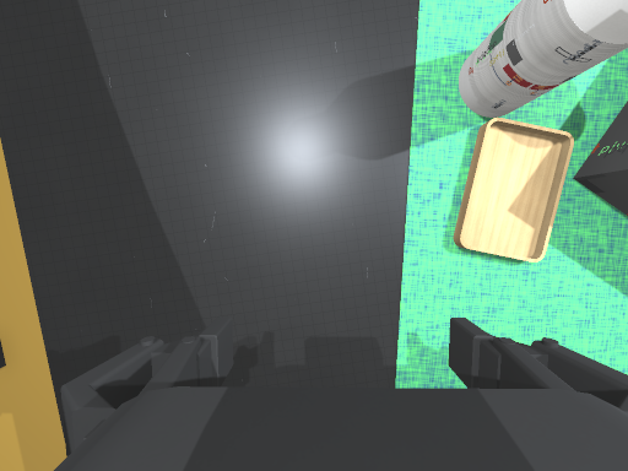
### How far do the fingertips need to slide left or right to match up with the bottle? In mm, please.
right by 118 millimetres

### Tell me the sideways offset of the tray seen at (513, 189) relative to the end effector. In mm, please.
right by 157 millimetres

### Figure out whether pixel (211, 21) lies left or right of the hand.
left

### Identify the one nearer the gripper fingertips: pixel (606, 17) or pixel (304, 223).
pixel (304, 223)

